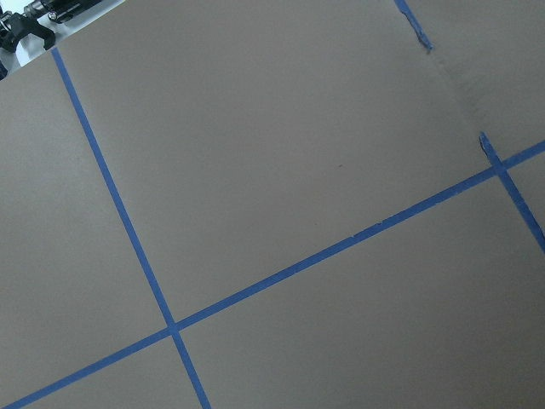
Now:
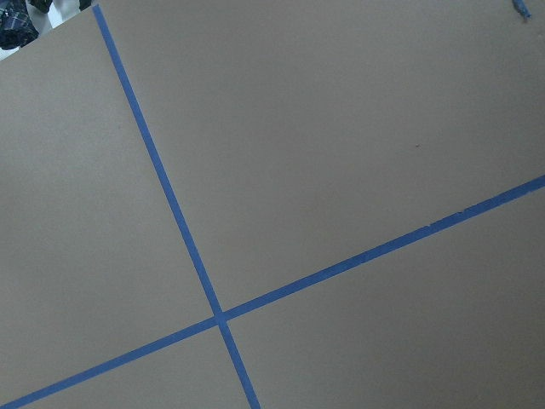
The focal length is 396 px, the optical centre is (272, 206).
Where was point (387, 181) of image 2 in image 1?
[315, 198]
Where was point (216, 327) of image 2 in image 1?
[170, 337]
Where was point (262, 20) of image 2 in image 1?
[202, 58]
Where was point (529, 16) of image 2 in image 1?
[431, 48]
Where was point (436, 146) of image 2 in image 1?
[356, 165]
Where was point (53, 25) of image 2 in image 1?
[21, 64]
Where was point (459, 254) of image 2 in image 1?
[379, 261]
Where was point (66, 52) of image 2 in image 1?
[29, 91]
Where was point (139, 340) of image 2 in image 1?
[101, 352]
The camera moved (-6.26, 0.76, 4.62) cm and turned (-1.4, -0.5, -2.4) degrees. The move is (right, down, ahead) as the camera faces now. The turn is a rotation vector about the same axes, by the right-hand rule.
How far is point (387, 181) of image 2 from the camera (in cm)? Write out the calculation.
In image 1: (315, 198)
Lens distortion: small
Corrected for the turn = (315, 198) rotated by (1.4, 0.5, 2.4) degrees = (319, 190)
Parallax in x = 319 - 387 = -68 px
Pixels from centre = 319 - 272 = 47 px
Depth = (focal length · move right - pixels from centre · move ahead) / parallax = (396 · (-6.26) - 47 · 4.62) / (-68) = (-2478.96 - 217.14) / (-68) = -2696.1 / (-68) = 39.6 cm
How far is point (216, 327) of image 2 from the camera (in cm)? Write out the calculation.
In image 1: (170, 337)
Lens distortion: small
Corrected for the turn = (170, 337) rotated by (1.4, 0.5, 2.4) degrees = (169, 322)
Parallax in x = 169 - 216 = -47 px
Pixels from centre = 169 - 272 = -103 px
Depth = (focal length · move right - pixels from centre · move ahead) / parallax = (396 · (-6.26) - (-103) · 4.62) / (-47) = (-2478.96 - (-475.86)) / (-47) = -2003.1 / (-47) = 42.6 cm
